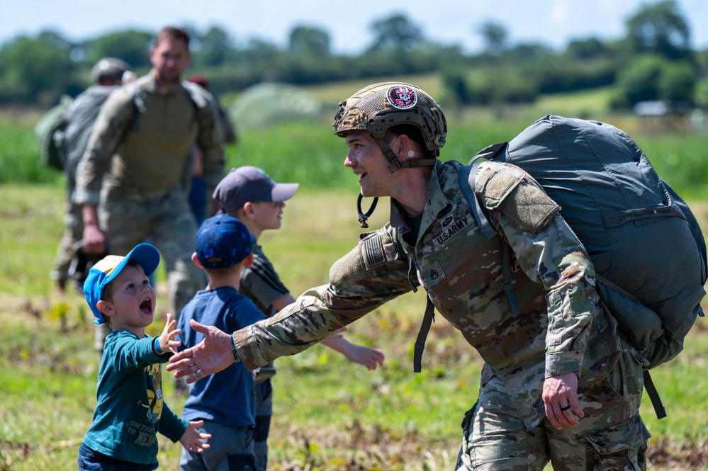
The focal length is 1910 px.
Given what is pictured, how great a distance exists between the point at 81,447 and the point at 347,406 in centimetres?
648

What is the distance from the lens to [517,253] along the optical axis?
22.9ft

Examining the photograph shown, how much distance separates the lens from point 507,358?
24.5ft

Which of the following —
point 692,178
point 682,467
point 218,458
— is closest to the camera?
point 218,458

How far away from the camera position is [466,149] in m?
61.2

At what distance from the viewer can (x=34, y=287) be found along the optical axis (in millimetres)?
22953

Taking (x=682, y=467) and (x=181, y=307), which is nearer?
(x=682, y=467)

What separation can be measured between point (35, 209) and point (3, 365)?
68.5 ft

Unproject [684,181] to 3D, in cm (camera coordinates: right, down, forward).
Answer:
(872, -142, 5028)

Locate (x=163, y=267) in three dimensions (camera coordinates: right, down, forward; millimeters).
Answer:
(-2426, 406, 24281)

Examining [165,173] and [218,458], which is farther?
[165,173]

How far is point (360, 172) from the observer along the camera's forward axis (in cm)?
762

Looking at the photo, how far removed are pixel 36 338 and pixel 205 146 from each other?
2.89 metres

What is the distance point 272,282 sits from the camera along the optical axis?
32.6 ft

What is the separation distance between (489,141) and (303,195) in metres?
15.3

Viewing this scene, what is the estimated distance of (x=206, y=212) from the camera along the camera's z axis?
1923cm

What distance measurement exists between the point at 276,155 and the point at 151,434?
51554mm

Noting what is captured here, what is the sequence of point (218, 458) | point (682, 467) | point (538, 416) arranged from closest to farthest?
point (538, 416)
point (218, 458)
point (682, 467)

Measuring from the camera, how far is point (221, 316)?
28.9 feet

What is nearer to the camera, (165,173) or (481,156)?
(481,156)

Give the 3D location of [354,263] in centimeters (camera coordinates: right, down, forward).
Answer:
(0, 12, 789)

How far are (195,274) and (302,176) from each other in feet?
133

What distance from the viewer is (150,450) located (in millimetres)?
8047
